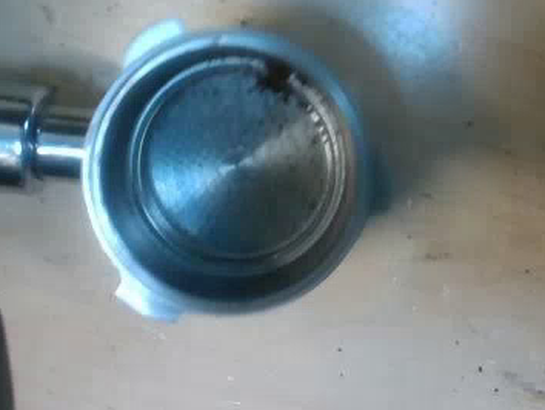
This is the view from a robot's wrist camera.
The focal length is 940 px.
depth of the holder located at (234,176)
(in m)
0.230 m

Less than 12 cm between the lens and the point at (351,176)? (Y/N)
N

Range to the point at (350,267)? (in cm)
23.1 cm

